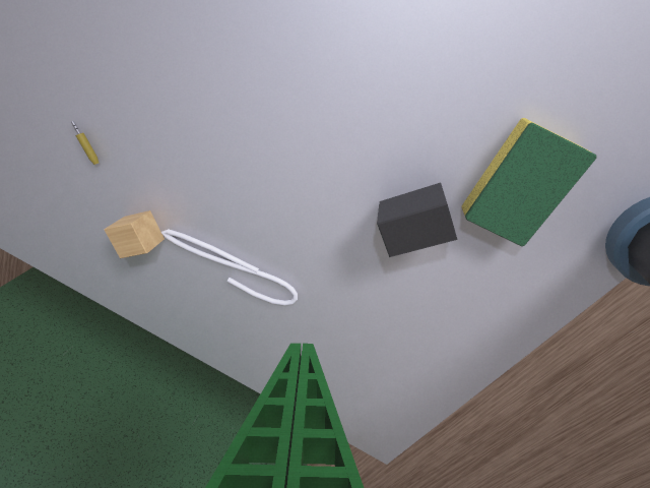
- how far apart the cube at x=134, y=234 and pixel x=13, y=483
(a) 319 mm
(b) 835 mm
(c) 198 mm
(d) 517 mm
- (d) 517 mm
- At what distance from the camera does the block at x=415, y=221 appear?
(a) 341 mm
(b) 1088 mm
(c) 502 mm
(d) 739 mm
- (a) 341 mm
- From the camera's point of view, is the cube at x=134, y=234 more than 990 mm away?
(a) Yes
(b) No
- (b) No
- Checking: how far is the plug at x=85, y=144 from my camera right now?
(a) 799 mm
(b) 419 mm
(c) 1521 mm
- (b) 419 mm
- Tell me how far it is between the sponge at x=526, y=182 and the plug at x=85, y=144.
(a) 255 mm
(b) 447 mm
- (b) 447 mm
- Quick one: depth of the sponge at x=526, y=182?
(a) 150 mm
(b) 225 mm
(c) 338 mm
- (c) 338 mm
- Quick one: pixel x=22, y=53 or pixel x=24, y=307, which is farther out from the camera?
(a) pixel x=24, y=307
(b) pixel x=22, y=53
- (a) pixel x=24, y=307
